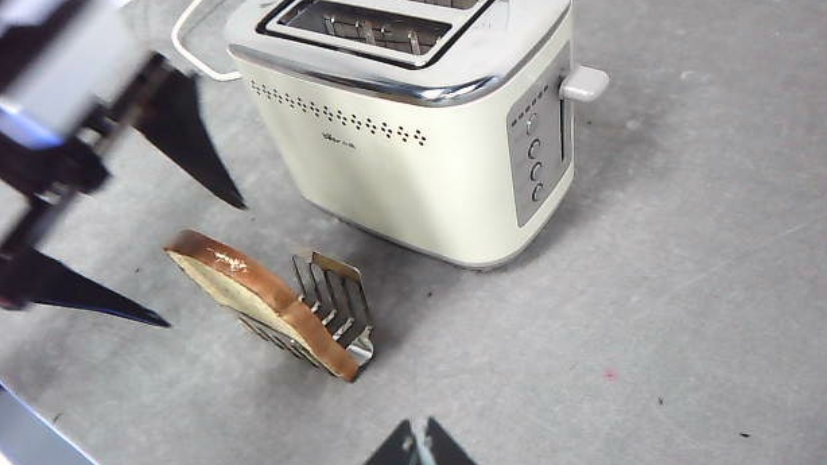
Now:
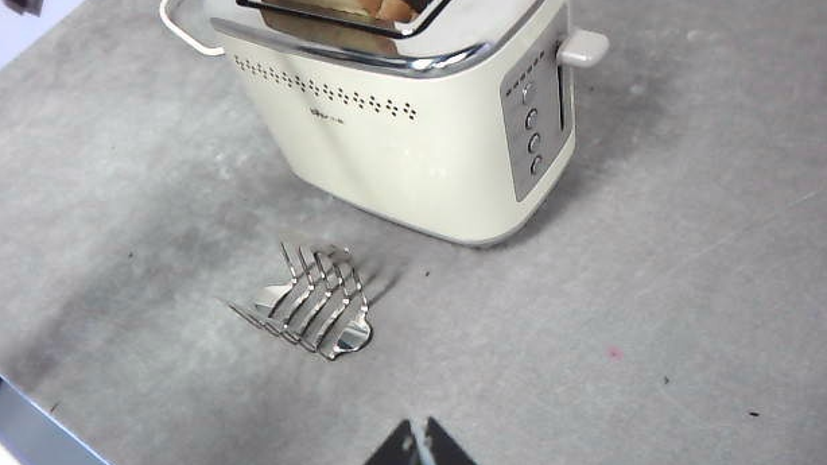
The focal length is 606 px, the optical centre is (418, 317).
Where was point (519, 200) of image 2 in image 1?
[520, 225]
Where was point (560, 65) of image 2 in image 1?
[563, 99]
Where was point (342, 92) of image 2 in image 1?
[355, 118]
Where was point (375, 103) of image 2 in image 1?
[386, 129]
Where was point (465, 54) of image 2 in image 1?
[474, 86]
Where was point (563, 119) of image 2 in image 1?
[564, 150]
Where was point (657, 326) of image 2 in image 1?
[652, 349]
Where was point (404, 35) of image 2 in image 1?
[417, 66]
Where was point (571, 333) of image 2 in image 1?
[569, 354]
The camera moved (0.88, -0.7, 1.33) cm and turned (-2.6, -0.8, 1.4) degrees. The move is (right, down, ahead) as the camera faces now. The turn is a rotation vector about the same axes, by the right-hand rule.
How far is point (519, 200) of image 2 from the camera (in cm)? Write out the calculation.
Match in image 1: (520, 225)
Lens distortion: small
Corrected for the turn = (520, 225) rotated by (2.6, 0.8, -1.4) degrees = (527, 194)
Disparity in x = 527 - 519 = 8 px, too small to triangulate
Depth ≈ 44.0 cm
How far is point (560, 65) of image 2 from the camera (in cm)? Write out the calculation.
Match in image 1: (563, 99)
Lens distortion: small
Corrected for the turn = (563, 99) rotated by (2.6, 0.8, -1.4) degrees = (569, 63)
Disparity in x = 569 - 560 = 9 px, too small to triangulate
Depth ≈ 39.8 cm
